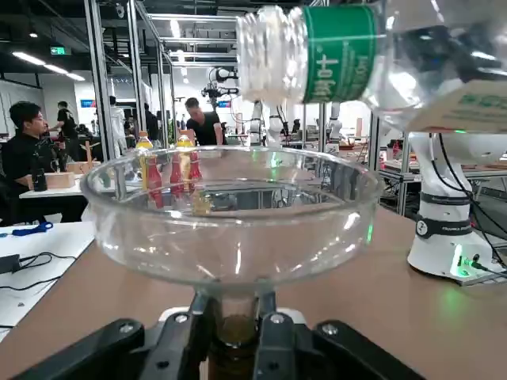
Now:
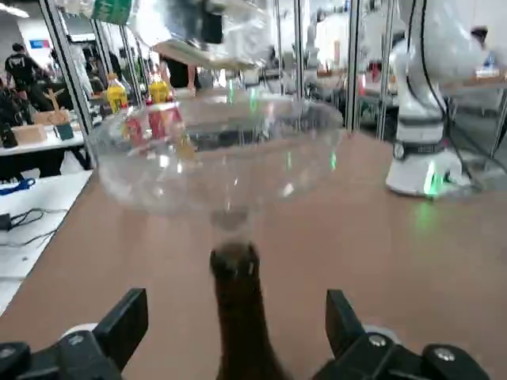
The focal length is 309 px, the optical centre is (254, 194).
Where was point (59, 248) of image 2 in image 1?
[57, 297]
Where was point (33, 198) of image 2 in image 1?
[46, 241]
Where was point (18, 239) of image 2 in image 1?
[20, 282]
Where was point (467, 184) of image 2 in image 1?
[499, 270]
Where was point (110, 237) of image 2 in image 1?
[112, 290]
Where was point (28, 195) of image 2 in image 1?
[43, 238]
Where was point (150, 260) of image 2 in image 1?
[148, 321]
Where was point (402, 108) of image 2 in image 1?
[424, 185]
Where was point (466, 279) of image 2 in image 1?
out of view
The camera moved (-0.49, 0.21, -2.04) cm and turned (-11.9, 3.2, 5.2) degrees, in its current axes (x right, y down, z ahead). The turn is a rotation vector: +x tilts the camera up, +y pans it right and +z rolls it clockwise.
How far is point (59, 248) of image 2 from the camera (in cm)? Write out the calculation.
Same point in image 1: (57, 297)
Lens distortion: small
Corrected for the turn = (57, 297) rotated by (11.9, -3.2, -5.2) degrees = (50, 249)
Parallax in x = 50 - 59 = -9 px, too small to triangulate
Depth by eye ≈ 75.1 cm
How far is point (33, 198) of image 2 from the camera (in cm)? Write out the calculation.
Same point in image 1: (46, 241)
Lens distortion: small
Corrected for the turn = (46, 241) rotated by (11.9, -3.2, -5.2) degrees = (26, 197)
Parallax in x = 26 - 33 = -7 px, too small to triangulate
Depth by eye ≈ 106.5 cm
